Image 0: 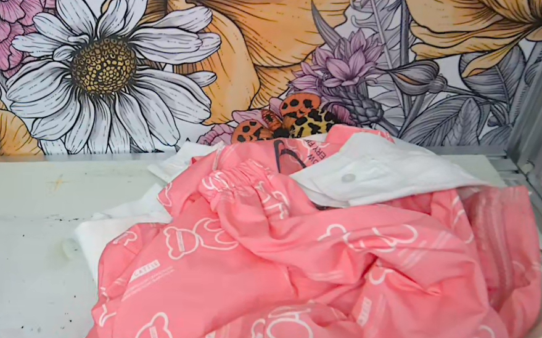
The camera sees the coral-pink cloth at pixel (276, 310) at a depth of 26.9 cm.
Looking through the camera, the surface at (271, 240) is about 30.7 cm away.
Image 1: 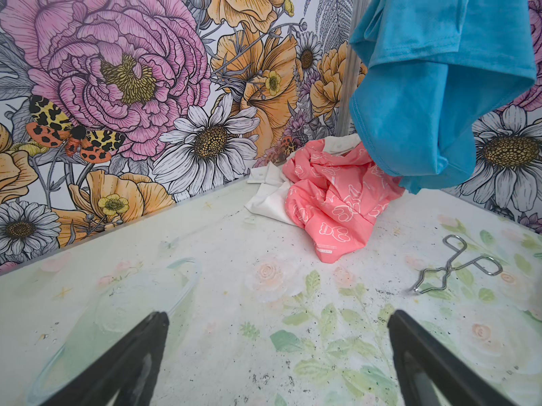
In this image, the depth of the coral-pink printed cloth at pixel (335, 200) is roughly 46.1 cm.
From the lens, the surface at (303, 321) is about 39.1 cm away.
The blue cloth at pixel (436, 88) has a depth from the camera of 24.5 cm.
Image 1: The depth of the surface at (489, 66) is 22.2 cm.
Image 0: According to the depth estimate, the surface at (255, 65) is 58.2 cm from the camera.
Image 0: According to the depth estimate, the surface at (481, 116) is 66.1 cm from the camera.
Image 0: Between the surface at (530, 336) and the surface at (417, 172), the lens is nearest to the surface at (530, 336).
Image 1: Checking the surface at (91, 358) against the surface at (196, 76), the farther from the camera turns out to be the surface at (196, 76).
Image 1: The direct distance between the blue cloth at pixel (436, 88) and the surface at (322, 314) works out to 35.2 cm.
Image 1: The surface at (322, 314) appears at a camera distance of 39.8 cm.
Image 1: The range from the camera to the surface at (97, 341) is 38.2 cm.
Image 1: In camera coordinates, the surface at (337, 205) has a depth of 45.8 cm.
